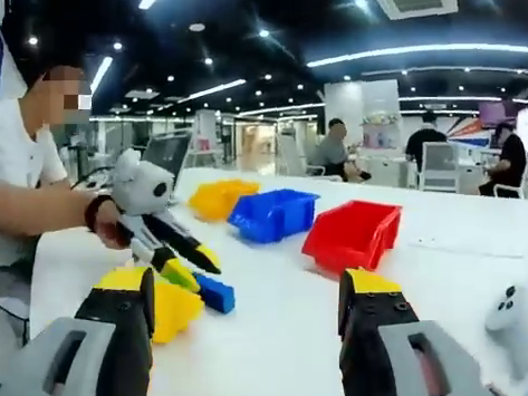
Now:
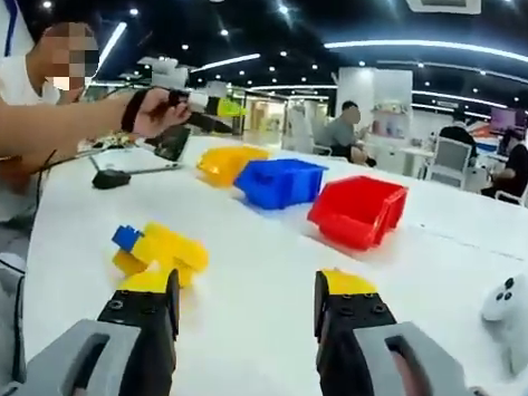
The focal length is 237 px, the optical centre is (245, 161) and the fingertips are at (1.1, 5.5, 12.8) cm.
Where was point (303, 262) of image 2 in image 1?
[302, 297]
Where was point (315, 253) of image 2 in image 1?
[313, 286]
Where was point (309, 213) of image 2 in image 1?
[304, 246]
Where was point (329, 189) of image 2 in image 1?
[322, 219]
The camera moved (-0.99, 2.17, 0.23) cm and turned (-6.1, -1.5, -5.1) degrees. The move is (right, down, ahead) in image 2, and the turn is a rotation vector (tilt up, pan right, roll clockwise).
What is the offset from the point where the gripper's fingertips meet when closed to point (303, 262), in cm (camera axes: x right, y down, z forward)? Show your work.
Match in image 1: (302, 297)
Lens distortion: too large to triangulate
Depth ≈ 27.2 cm
Right of the camera ≈ 7.2 cm
Down from the camera ≈ 12.8 cm
From the fingertips = (right, down, depth) − fingertips = (7.2, 12.8, 27.2) − (1.1, 5.5, 12.8) = (6.1, 7.3, 14.4) cm
Would closing now pinch that exact spot? no
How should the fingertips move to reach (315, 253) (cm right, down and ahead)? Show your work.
Match in image 1: (313, 286)
Lens distortion: too large to triangulate
Depth ≈ 29.3 cm
Right of the camera ≈ 9.4 cm
Down from the camera ≈ 12.5 cm
From the fingertips = (right, down, depth) − fingertips = (9.4, 12.5, 29.3) − (1.1, 5.5, 12.8) = (8.3, 7.0, 16.5) cm
Would closing now pinch that exact spot? no
